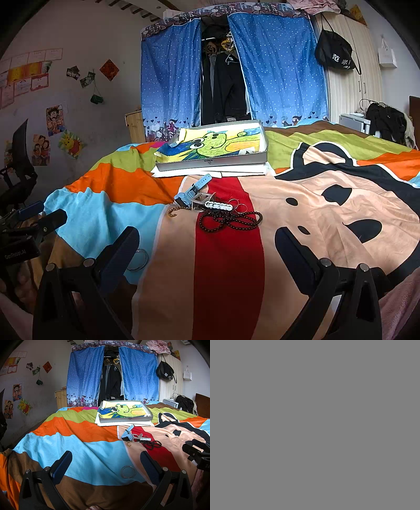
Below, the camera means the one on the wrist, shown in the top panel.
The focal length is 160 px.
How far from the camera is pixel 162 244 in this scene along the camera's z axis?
0.26 metres

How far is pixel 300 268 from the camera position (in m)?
0.07

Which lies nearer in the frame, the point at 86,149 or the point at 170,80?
the point at 170,80

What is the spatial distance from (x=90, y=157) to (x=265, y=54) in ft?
7.90

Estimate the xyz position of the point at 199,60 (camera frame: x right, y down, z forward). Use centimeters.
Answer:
(-6.5, -98.4, 103.0)

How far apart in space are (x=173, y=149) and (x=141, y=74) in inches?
47.45

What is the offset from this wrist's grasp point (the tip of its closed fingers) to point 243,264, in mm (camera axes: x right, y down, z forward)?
(50, 82, 77)

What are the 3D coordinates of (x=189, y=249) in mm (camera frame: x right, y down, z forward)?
(-30, 111, 246)

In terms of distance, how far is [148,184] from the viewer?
0.45 metres

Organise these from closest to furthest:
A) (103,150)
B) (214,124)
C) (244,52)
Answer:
(214,124) < (244,52) < (103,150)

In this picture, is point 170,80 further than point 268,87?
Yes

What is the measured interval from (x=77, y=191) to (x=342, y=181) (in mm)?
904

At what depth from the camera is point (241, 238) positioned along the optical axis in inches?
10.02

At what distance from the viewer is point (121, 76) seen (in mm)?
2067

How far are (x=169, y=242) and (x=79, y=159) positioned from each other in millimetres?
2219

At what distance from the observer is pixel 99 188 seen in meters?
0.44

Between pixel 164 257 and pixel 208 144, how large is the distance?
432mm

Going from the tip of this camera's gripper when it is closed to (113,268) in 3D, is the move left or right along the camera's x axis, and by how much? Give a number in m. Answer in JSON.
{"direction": "left", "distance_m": 0.050}

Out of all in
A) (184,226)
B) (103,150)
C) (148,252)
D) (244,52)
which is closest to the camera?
(148,252)

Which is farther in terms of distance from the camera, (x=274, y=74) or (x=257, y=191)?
(x=274, y=74)

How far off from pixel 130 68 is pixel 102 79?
69.2 cm

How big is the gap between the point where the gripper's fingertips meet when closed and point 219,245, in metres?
0.14

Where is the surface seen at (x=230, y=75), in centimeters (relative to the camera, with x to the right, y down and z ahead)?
(18.7, -87.0, 109.6)

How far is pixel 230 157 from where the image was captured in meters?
0.42

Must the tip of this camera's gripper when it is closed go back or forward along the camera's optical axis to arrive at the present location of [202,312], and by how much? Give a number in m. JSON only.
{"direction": "forward", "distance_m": 0.023}

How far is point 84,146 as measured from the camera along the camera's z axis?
1.72 m

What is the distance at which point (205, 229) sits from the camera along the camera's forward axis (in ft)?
0.91
